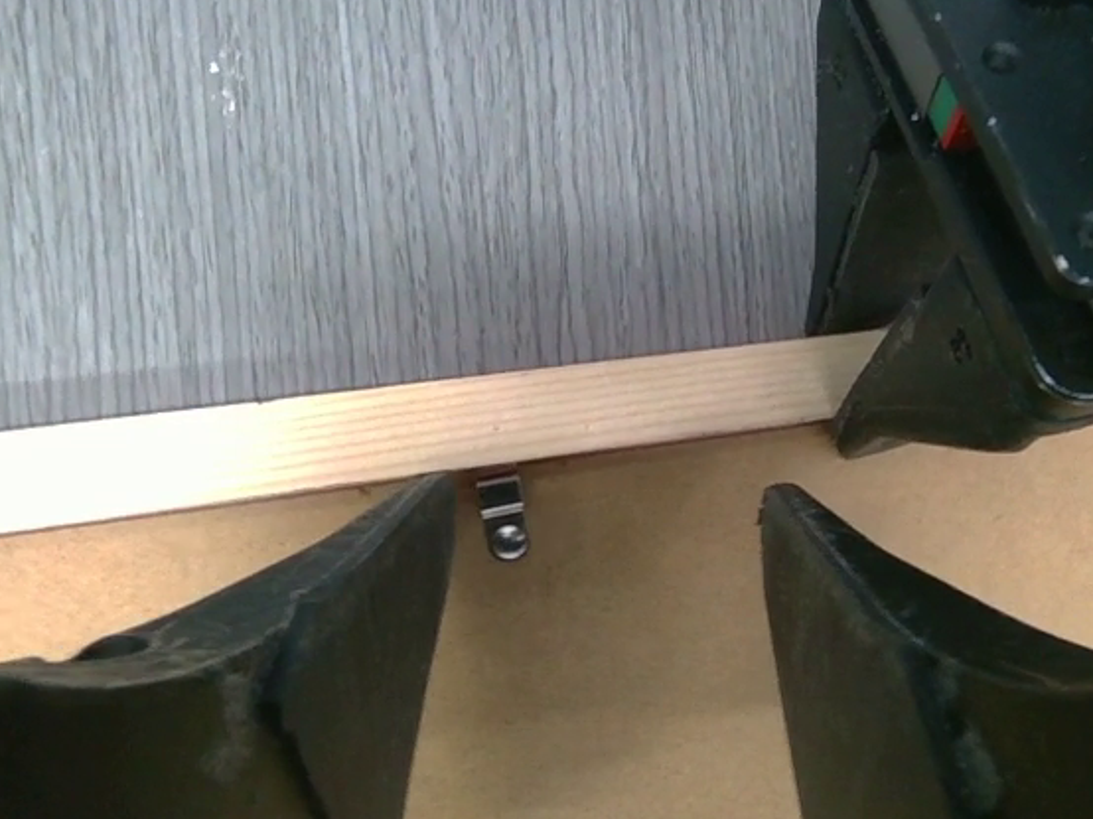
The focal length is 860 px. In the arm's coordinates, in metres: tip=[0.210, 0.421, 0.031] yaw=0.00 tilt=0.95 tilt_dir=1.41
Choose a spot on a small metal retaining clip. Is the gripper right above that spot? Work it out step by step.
Small metal retaining clip: pixel (502, 512)
Spot straight below the gripper: (588, 492)
Offset right in the picture: about -0.017 m
Offset up in the picture: about -0.003 m
Picture right, in the arm's axes = (cos(yaw), sin(yaw)) = (cos(0.00), sin(0.00)) = (1.000, 0.000)
Picture up, in the arm's axes = (-sin(yaw), cos(yaw)) = (0.000, 1.000)
Move = offset right * picture right + offset up * picture up = -0.017 * (1.000, 0.000) + (-0.003) * (0.000, 1.000) = (-0.017, -0.003) m
Goal = tip + move = (0.210, 0.421) + (-0.017, -0.003) = (0.193, 0.418) m
Length of the move = sqrt((-0.017)^2 + (-0.003)^2) = 0.017 m
Lined up (within 0.02 m)? 0.017 < 0.02, so yes
